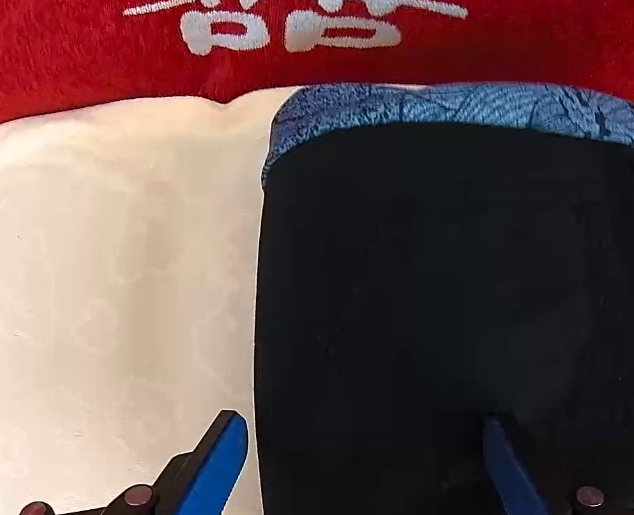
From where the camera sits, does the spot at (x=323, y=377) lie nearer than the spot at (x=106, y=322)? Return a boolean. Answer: true
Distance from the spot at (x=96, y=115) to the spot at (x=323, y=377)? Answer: Around 274 millimeters.
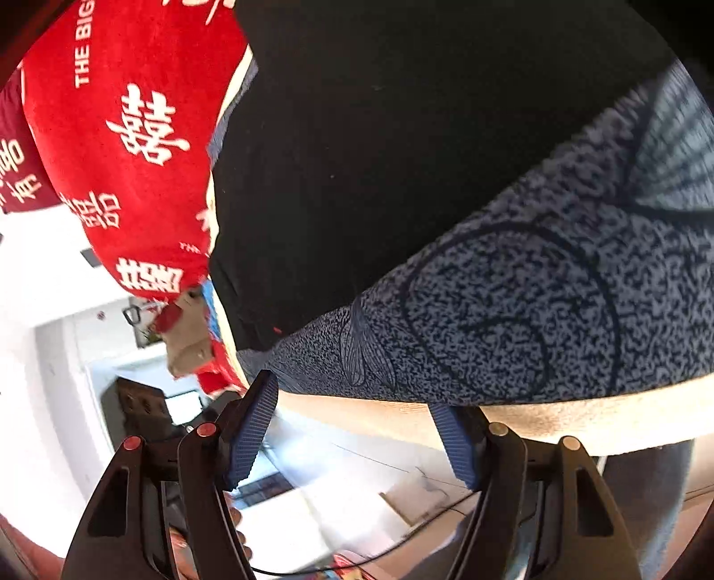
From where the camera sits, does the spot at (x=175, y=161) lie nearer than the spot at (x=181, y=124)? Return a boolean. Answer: false
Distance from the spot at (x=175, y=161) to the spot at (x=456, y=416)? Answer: Around 660 millimeters.
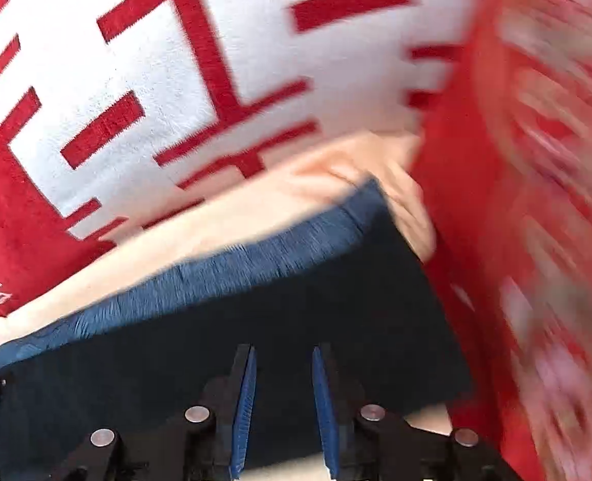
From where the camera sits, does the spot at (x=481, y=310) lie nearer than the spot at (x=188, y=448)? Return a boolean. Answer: false
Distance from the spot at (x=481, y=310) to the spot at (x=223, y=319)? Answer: Around 177 millimeters.
